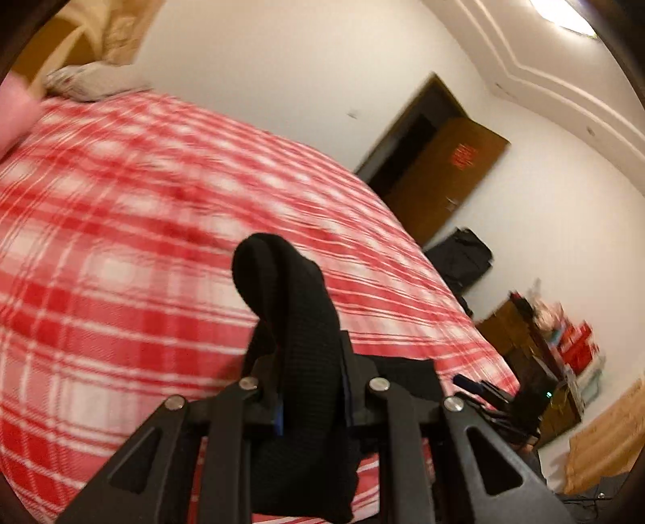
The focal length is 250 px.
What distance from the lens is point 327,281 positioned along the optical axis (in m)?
0.49

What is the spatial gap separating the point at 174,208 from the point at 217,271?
0.15 m

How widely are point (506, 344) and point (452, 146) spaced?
2379mm

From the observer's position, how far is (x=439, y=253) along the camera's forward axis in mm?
2360

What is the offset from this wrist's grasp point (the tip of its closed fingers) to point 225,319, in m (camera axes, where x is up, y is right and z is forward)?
(-0.020, -0.110, 0.155)

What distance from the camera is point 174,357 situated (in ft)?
0.70

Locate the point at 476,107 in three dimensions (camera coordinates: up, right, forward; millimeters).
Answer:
(2120, 2037, 2057)

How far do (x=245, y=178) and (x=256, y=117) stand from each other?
5.622ft

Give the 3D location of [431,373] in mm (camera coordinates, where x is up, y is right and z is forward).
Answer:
(-187, 223, 407)

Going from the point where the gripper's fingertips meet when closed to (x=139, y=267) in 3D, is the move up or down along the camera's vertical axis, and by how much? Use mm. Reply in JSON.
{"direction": "up", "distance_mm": 45}

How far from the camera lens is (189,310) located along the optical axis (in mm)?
262

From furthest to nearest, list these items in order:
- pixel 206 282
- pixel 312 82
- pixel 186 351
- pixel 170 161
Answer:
pixel 312 82 → pixel 170 161 → pixel 206 282 → pixel 186 351

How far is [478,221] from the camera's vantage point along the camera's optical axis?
2239mm

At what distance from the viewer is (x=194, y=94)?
4.797ft

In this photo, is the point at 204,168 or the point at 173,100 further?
the point at 173,100

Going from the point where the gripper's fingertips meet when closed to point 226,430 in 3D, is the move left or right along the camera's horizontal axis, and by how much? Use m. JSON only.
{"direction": "left", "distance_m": 0.022}

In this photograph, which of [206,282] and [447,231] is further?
[447,231]

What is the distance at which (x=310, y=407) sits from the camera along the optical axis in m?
0.07

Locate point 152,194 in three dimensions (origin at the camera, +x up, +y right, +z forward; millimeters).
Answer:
(143, -290, 353)

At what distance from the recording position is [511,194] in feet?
6.28

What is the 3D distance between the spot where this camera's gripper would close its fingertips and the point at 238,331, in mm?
183

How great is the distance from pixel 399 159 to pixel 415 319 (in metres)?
4.29

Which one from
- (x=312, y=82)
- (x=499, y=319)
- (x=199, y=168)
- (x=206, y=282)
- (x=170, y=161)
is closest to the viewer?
(x=206, y=282)

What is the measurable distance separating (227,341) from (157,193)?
307 mm

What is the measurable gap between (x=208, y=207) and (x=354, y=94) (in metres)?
2.27

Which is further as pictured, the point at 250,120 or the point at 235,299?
the point at 250,120

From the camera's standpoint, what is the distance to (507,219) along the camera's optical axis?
194.4 centimetres
